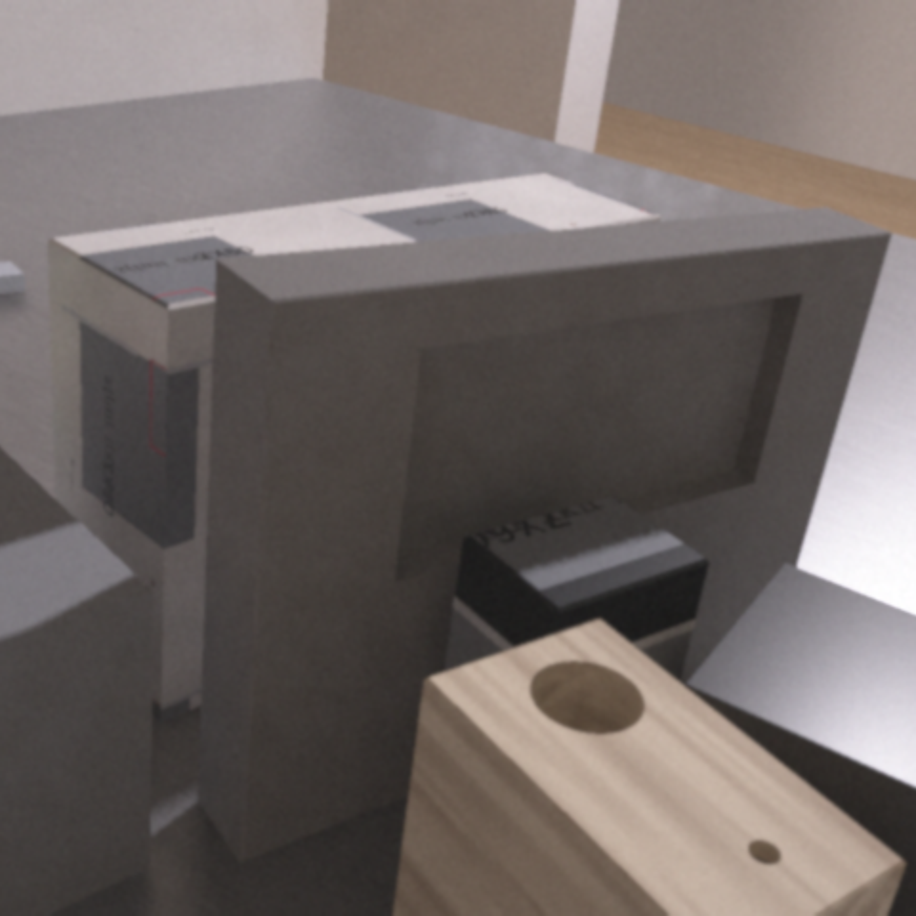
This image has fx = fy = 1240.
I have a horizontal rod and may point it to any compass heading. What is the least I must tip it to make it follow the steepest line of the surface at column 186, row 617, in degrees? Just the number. 90
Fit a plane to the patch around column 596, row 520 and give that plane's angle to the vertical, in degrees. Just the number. 90
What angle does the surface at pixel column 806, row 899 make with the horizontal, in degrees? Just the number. 0
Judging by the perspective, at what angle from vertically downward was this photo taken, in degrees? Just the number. 63
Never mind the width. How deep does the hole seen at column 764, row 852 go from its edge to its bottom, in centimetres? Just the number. 0.3
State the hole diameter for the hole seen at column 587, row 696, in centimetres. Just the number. 1.9
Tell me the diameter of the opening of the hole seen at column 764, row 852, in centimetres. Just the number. 0.5
